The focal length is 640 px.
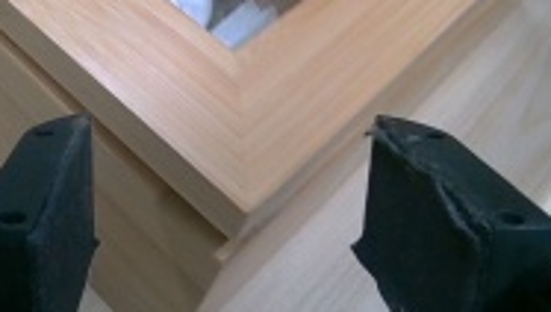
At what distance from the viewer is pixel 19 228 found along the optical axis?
2.71 inches

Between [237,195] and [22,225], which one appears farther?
[237,195]

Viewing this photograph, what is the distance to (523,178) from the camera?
24.8cm

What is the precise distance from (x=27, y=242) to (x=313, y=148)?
0.187 ft

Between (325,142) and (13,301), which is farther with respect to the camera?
(325,142)

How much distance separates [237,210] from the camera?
104 millimetres

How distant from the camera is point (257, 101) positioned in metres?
0.115

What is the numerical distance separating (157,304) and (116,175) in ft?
0.138

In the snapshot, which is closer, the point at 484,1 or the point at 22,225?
the point at 22,225

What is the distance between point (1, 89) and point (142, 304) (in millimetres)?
63

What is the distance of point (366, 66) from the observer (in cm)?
12.6

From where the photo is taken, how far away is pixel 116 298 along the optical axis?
0.557 ft

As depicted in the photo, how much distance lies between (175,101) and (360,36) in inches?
1.64

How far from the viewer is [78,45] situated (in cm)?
11.1

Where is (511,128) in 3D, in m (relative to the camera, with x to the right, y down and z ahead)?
(0.088, -0.011, 0.260)

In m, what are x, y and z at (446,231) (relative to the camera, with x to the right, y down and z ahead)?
(0.020, 0.009, 0.082)

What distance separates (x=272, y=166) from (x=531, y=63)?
0.208m

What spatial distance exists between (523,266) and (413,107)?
166mm

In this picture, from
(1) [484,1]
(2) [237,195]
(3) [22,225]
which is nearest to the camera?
(3) [22,225]

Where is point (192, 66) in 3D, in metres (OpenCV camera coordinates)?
(-0.015, -0.016, 0.115)

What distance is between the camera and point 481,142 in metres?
0.252

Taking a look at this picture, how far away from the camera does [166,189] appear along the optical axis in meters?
0.116

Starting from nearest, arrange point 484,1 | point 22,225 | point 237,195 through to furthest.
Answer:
1. point 22,225
2. point 237,195
3. point 484,1
